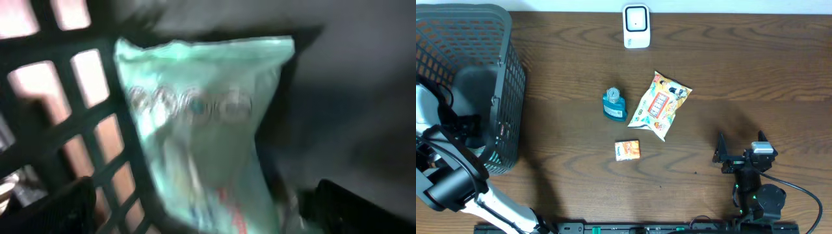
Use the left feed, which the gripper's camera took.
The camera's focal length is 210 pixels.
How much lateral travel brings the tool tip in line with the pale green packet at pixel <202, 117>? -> left by 2 mm
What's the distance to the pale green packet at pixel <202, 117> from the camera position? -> ~83 mm
